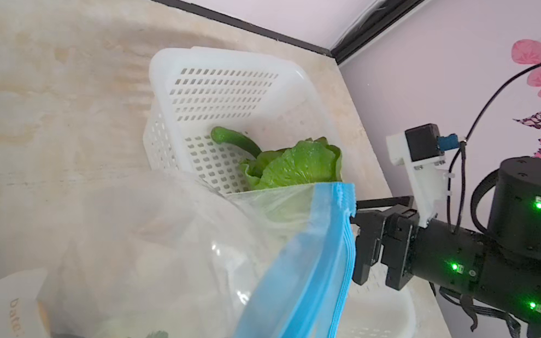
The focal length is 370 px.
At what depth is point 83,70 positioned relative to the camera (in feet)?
1.265

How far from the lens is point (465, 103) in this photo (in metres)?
0.759

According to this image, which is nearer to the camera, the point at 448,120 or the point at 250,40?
the point at 250,40

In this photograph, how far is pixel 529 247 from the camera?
0.309m

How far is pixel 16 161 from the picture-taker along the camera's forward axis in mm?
305

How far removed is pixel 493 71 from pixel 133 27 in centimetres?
65.8

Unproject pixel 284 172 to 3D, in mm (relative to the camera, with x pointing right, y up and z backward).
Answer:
(15, -3, -424)

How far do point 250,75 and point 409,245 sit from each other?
0.251 metres

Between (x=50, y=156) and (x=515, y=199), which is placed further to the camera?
(x=50, y=156)

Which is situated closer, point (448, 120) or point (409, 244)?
point (409, 244)

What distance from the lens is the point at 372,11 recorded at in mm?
855

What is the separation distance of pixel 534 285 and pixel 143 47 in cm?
46.9

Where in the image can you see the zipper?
(300, 293)

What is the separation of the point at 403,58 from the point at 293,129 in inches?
17.42

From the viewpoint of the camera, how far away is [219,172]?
0.467 metres

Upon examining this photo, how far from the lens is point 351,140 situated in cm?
76.3

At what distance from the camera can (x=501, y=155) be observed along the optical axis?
725 mm

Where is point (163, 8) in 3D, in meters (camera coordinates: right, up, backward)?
(-0.158, 0.222, -0.517)
